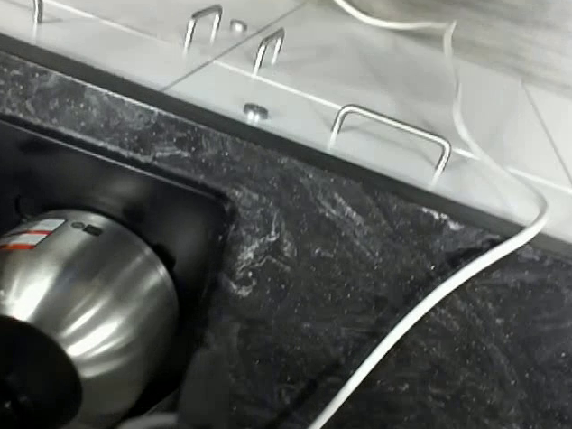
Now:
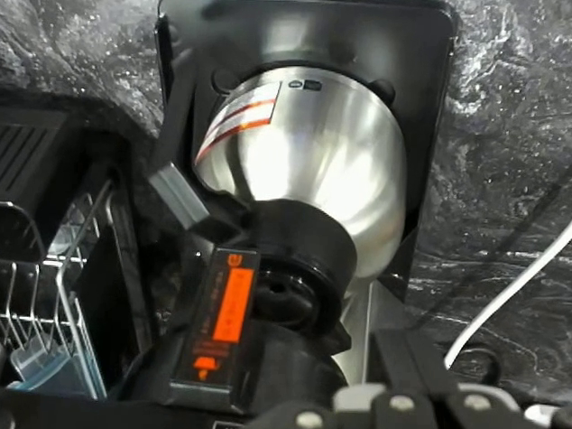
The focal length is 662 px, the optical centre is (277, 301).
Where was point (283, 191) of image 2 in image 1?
[27, 315]
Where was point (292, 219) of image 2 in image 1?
[20, 341]
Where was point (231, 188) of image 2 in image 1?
out of view
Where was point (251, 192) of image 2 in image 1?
out of view
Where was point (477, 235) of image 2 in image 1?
[244, 412]
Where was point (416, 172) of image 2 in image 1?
[187, 336]
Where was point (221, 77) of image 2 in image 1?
[25, 203]
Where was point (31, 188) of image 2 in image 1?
out of view
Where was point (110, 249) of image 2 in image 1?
out of view
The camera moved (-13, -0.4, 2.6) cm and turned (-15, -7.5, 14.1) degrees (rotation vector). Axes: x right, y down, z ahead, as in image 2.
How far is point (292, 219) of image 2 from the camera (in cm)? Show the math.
Same point in image 1: (20, 341)
Lens distortion: small
Without the rotation = (20, 341) rotated by (15, 7.5, -14.1) degrees = (109, 219)
Disparity in x = 109 - 292 = -183 px
Pixels from centre = 109 - 277 = -168 px
Depth = (focal length * move right - pixels from centre * move ahead) / disparity = (662 * (-13) - (-168) * 2.6) / (-183) = (-8606 - (-436.8)) / (-183) = -8169.2 / (-183) = 44.6 cm
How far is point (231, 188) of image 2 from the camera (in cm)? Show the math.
Same point in image 1: out of view, so can't triangulate
Depth ~ 46.1 cm
